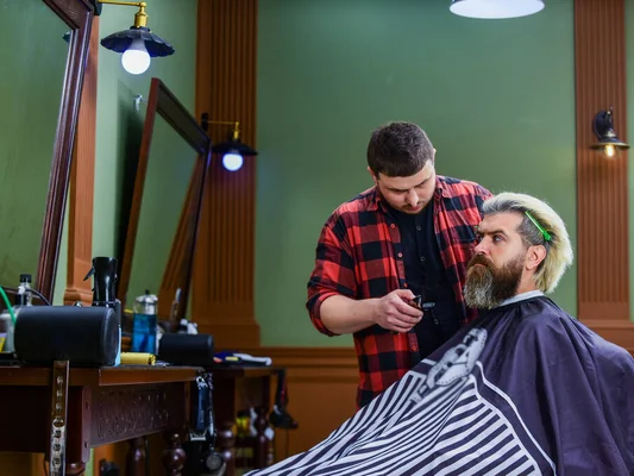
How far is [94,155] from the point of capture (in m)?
3.88

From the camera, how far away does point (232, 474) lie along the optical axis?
14.2ft

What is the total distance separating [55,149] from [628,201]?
3.92 m

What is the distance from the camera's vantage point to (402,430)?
2639mm

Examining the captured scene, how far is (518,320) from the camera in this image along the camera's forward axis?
9.20 ft

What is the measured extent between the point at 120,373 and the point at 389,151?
921 mm

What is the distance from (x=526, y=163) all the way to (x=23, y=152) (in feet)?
12.4

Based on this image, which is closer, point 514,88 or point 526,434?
point 526,434

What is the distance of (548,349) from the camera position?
8.80 feet

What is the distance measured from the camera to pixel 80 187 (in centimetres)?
371

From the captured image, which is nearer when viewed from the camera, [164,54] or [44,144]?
[44,144]

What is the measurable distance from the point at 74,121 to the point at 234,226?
9.35ft

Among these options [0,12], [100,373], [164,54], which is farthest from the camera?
[164,54]

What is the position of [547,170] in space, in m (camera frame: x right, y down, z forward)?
(1.33, -0.39, 6.27)

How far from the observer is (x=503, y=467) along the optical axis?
7.90 ft

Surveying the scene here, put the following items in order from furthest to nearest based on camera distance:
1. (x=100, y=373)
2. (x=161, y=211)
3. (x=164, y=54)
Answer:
(x=161, y=211) → (x=164, y=54) → (x=100, y=373)

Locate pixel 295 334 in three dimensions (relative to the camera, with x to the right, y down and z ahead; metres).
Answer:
(-0.12, 0.55, 6.18)

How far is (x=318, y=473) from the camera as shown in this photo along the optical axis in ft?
7.89

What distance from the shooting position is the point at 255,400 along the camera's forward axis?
4.92 metres

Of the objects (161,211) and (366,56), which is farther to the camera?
(366,56)

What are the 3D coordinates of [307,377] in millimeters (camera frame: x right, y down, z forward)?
(-54, 789, 6117)

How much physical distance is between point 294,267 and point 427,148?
3418 millimetres

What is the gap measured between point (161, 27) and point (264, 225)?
5.21 feet
